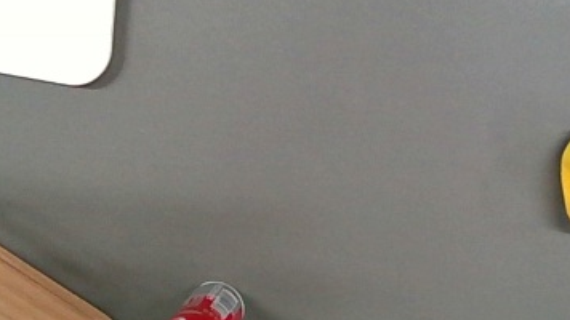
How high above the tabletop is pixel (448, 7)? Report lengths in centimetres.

0.0 centimeters

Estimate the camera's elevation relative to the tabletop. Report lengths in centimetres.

52.9 centimeters

